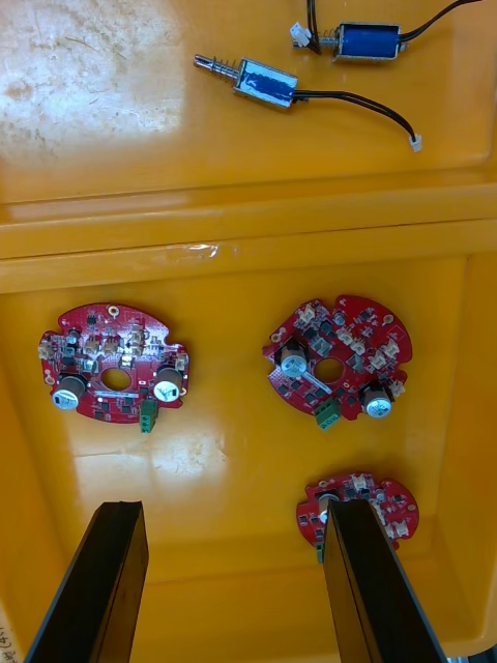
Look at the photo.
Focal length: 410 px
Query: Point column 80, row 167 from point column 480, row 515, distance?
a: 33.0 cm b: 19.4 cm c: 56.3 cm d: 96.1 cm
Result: a
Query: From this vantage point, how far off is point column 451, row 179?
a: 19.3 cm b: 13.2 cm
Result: a
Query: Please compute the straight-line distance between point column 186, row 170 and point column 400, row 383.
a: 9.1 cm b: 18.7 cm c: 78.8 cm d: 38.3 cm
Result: b
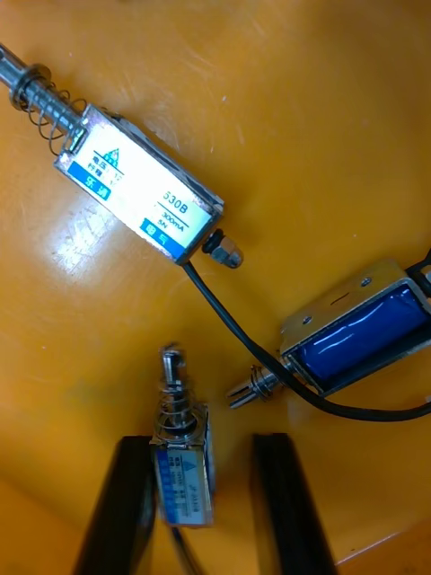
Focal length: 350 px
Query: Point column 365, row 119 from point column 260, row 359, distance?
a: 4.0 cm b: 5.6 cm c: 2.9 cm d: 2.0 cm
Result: b
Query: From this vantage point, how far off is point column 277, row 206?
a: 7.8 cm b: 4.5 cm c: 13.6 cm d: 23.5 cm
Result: a
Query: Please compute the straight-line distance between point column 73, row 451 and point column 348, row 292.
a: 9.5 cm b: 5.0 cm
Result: a
